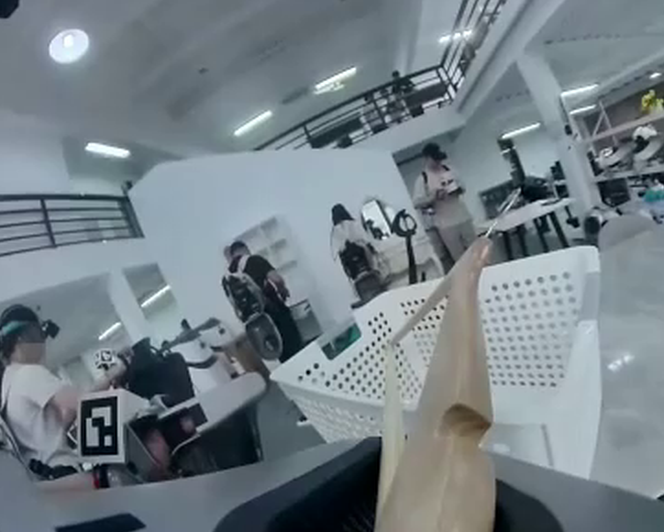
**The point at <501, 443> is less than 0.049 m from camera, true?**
No.

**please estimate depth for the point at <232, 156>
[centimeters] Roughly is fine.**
390 cm.

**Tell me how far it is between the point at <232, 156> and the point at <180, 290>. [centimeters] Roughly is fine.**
211 cm.

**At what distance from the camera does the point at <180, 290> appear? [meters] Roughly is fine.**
4.17 m.

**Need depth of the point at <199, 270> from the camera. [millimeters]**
4071 mm.

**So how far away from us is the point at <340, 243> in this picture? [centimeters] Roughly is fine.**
280 cm.

